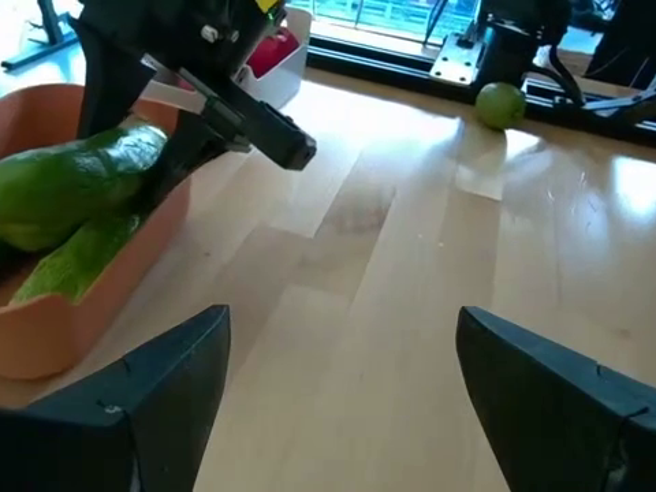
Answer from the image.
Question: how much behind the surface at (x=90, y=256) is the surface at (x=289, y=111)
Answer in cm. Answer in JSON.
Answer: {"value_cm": 25.2}

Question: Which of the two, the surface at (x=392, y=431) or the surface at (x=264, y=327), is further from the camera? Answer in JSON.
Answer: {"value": "surface at (x=264, y=327)"}

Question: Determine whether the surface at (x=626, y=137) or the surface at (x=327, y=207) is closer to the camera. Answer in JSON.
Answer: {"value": "surface at (x=327, y=207)"}

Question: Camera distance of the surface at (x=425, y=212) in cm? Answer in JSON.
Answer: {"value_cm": 39.1}

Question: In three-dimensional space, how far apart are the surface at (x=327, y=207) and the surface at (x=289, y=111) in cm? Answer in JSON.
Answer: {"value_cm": 17.3}

